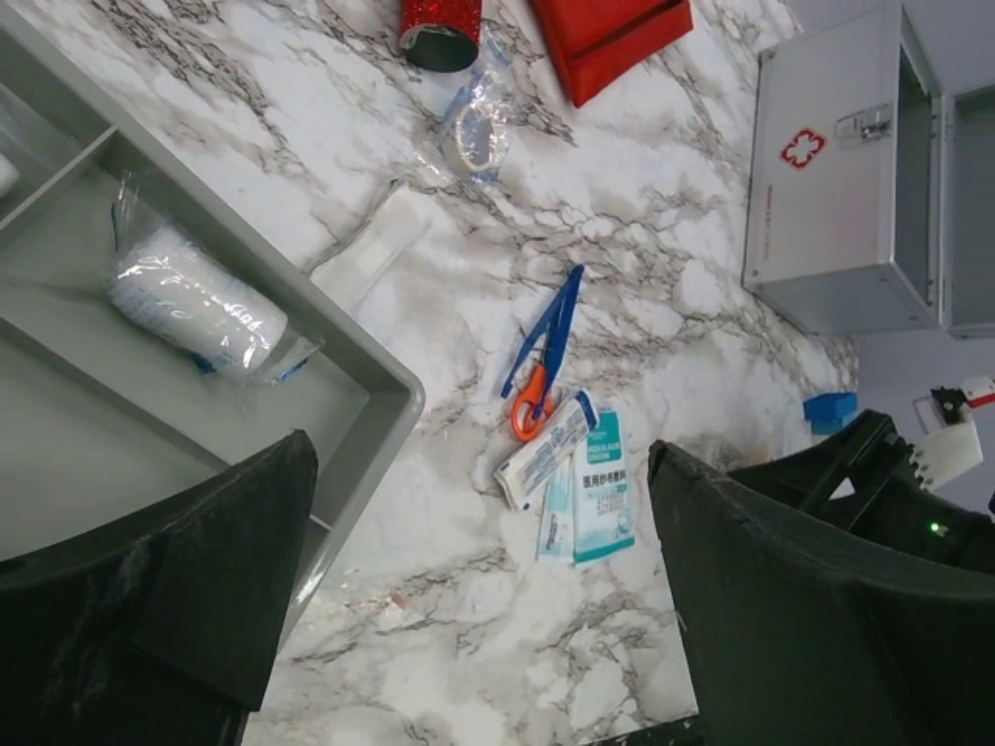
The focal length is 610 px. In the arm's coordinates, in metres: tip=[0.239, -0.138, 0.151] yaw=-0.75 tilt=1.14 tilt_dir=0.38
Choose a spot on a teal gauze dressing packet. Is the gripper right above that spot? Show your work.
Teal gauze dressing packet: pixel (602, 496)
Going straight down, the gripper lands at: (257, 449)
Error right in the image ≈ 0.216 m
Error up in the image ≈ -0.032 m
Image right, in the arm's axes = (cos(yaw), sin(yaw)) = (cos(-0.75), sin(-0.75)) = (0.732, -0.682)
Image up, in the arm's axes = (-sin(yaw), cos(yaw)) = (0.682, 0.732)
Move = error right × image right + error up × image up = 0.216 × (0.732, -0.682) + (-0.032) × (0.682, 0.732) = (0.136, -0.171) m
Target = tip + move = (0.239, -0.138) + (0.136, -0.171) = (0.375, -0.309) m
Length of the move = √(0.136² + (-0.171)²) = 0.218 m
Lined up (within 0.02 m)? 0.218 ≥ 0.02, so no
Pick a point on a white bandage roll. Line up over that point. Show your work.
White bandage roll: pixel (171, 288)
Going straight down, the gripper lands at: (257, 449)
Error right in the image ≈ -0.043 m
Error up in the image ≈ 0.054 m
Image right, in the arm's axes = (cos(yaw), sin(yaw)) = (cos(-0.75), sin(-0.75)) = (0.732, -0.682)
Image up, in the arm's axes = (-sin(yaw), cos(yaw)) = (0.682, 0.732)
Move = error right × image right + error up × image up = -0.043 × (0.732, -0.682) + 0.054 × (0.682, 0.732) = (0.005, 0.069) m
Target = tip + move = (0.239, -0.138) + (0.005, 0.069) = (0.244, -0.069) m
Length of the move = √(0.005² + 0.069²) = 0.069 m
Lined up to begin with (within 0.02 m)? 0.069 ≥ 0.02, so no
